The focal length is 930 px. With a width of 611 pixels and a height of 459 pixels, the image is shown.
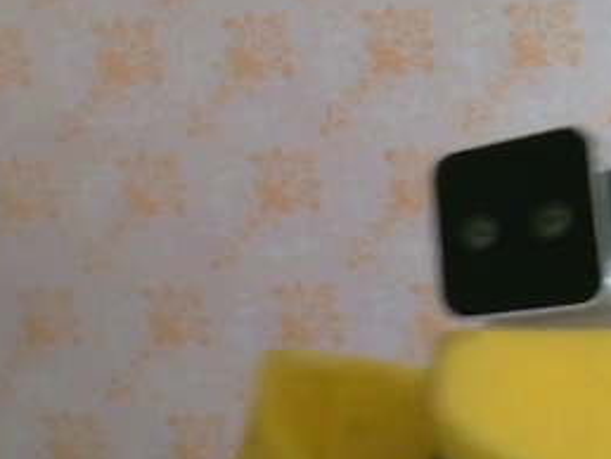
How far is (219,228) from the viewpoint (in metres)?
0.653

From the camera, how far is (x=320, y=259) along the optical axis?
2.128 feet

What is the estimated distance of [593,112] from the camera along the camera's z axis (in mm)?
624

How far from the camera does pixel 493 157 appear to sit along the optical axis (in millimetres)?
227

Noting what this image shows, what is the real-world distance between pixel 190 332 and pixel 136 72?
18.6cm

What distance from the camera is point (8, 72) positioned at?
0.656 metres

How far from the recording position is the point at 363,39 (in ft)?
2.083

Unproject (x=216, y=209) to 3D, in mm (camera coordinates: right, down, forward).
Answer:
(-62, -14, 652)

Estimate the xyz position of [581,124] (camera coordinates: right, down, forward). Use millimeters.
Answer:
(182, -69, 625)

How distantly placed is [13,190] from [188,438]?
21.9 centimetres

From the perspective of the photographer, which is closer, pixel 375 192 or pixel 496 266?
pixel 496 266

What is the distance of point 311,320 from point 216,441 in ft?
0.369

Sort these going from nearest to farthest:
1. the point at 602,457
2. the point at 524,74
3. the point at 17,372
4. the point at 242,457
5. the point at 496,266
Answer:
the point at 602,457 < the point at 242,457 < the point at 496,266 < the point at 524,74 < the point at 17,372

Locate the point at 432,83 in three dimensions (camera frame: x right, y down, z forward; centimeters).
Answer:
(8.4, -9.7, 63.3)

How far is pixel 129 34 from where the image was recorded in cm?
64.8

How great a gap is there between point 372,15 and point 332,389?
50.8 cm

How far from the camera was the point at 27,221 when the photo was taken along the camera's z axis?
664 mm

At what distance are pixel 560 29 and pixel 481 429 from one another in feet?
1.786

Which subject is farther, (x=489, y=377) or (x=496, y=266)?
(x=496, y=266)

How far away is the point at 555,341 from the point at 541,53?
1.729ft

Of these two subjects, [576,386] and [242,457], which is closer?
[576,386]

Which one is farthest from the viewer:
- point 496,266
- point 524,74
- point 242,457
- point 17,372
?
point 17,372

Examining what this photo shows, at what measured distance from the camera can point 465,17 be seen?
62.8 cm
